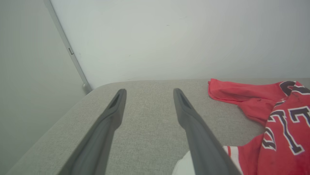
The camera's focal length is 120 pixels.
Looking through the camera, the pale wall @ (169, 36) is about 52 centimetres away.
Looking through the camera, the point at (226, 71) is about 54 centimetres away.
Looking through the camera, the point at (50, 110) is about 53 centimetres away.
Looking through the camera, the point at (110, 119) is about 7 centimetres away.
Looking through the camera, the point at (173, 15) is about 48 centimetres away.
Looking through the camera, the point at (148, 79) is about 66 centimetres away.
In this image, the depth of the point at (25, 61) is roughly 44 centimetres.
